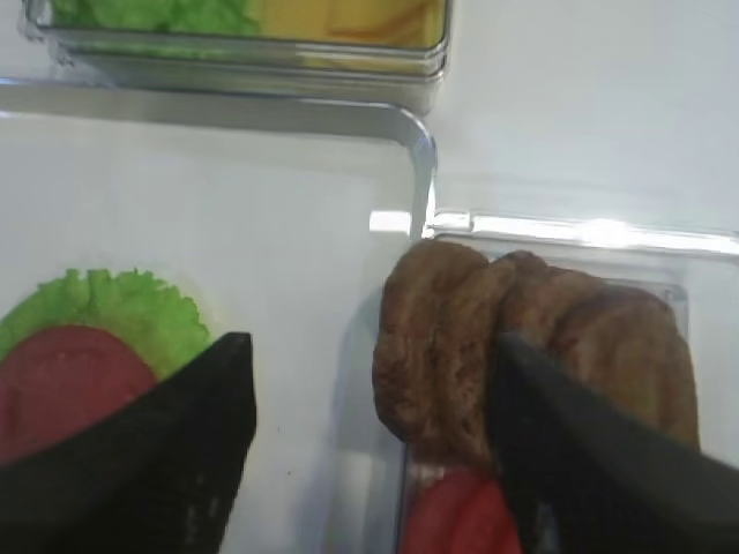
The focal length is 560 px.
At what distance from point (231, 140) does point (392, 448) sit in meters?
0.18

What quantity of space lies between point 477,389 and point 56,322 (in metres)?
0.20

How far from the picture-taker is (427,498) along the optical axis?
0.23 meters

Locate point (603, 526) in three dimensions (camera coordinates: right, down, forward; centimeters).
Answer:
(2.8, 3.2, 6.8)

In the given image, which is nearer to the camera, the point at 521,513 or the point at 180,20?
the point at 521,513

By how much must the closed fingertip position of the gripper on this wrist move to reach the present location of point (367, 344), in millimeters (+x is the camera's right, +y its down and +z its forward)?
(-2, 17, 159)

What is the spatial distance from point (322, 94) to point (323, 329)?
11.9 cm

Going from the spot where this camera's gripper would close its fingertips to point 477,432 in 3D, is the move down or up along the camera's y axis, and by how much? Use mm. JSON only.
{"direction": "down", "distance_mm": 39}

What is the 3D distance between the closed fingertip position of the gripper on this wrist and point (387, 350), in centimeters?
8.2

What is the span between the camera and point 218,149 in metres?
0.31

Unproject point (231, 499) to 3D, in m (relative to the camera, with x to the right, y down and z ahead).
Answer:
(-0.027, 0.046, 0.110)

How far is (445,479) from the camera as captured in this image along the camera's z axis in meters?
0.23

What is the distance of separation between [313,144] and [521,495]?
9.24 inches

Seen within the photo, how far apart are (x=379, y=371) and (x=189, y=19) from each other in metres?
0.20

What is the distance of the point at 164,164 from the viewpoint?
31.0cm

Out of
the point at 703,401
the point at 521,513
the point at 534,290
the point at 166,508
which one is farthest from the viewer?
the point at 703,401

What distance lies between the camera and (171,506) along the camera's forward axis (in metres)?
0.08

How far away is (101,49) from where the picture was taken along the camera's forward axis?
27.6 centimetres

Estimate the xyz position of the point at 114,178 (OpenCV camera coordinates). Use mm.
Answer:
(-141, -45, 312)

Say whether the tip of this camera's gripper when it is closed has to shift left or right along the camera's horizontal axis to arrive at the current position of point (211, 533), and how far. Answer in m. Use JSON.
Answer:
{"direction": "left", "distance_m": 0.028}

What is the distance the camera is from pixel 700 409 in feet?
0.87

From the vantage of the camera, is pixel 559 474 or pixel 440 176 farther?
pixel 440 176

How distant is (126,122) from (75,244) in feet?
0.24

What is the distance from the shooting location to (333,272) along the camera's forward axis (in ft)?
0.95

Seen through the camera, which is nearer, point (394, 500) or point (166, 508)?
point (166, 508)

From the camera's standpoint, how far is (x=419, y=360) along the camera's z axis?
0.690ft

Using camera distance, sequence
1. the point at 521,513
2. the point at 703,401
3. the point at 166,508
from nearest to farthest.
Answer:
the point at 166,508 < the point at 521,513 < the point at 703,401
